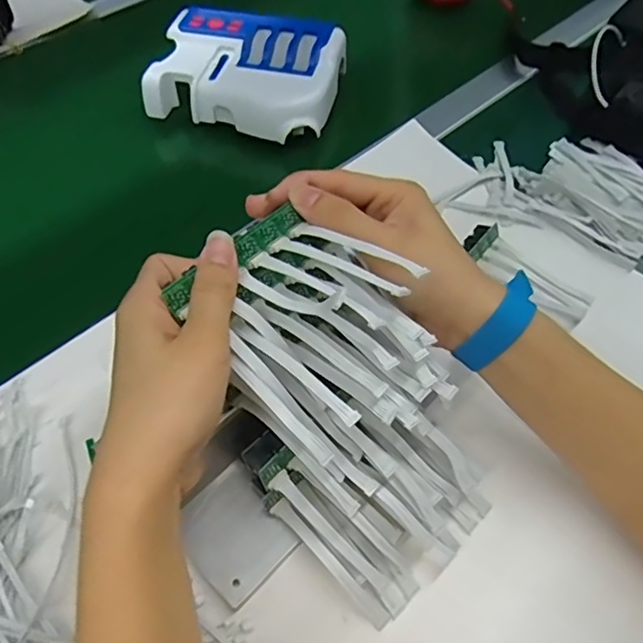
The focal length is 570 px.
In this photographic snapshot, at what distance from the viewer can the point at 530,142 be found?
1.882 feet

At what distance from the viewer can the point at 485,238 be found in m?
0.489

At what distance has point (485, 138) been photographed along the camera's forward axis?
0.584m

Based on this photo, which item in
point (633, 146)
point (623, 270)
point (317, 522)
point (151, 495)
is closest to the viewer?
point (151, 495)

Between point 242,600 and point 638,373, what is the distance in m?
0.398

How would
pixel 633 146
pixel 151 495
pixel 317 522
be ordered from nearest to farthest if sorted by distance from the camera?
pixel 151 495, pixel 317 522, pixel 633 146

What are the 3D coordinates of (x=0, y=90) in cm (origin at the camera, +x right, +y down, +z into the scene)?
(-41.7, -30.0, 73.8)

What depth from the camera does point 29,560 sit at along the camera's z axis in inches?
13.33

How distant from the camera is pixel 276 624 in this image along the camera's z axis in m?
0.320

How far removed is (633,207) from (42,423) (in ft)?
1.684

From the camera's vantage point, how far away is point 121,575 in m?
0.223

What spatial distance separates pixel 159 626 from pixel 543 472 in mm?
263

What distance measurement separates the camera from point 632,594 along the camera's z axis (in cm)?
35.1

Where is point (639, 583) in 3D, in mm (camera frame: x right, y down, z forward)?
(197, 163, 352)

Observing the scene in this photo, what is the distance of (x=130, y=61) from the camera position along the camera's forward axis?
31.28 inches

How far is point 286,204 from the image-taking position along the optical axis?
33.0 centimetres

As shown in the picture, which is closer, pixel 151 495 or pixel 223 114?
pixel 151 495

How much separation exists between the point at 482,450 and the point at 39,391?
12.31 inches

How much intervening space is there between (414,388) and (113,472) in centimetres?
15.9

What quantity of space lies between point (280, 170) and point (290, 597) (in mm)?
424

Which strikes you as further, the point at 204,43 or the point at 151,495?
the point at 204,43

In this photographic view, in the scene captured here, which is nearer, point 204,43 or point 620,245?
point 620,245

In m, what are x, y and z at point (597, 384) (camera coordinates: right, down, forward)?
(0.154, 0.035, 0.318)
